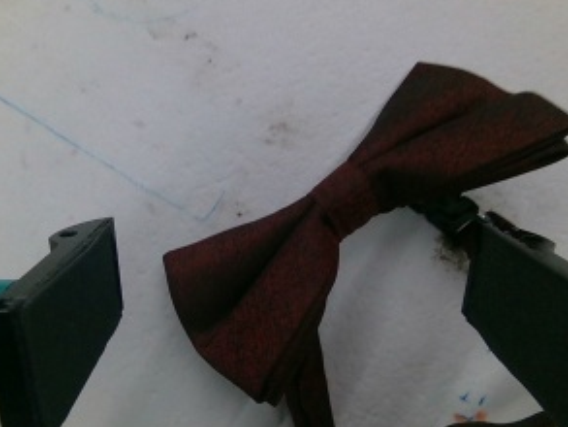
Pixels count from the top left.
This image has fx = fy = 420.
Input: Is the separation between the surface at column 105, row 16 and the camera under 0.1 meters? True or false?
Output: false
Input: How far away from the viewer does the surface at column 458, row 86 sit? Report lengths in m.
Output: 0.132
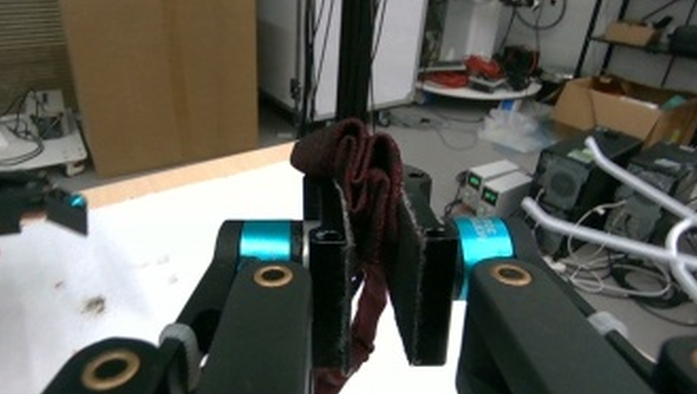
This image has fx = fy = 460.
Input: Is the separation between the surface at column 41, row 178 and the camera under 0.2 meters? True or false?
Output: false
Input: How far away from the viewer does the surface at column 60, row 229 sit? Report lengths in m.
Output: 0.506
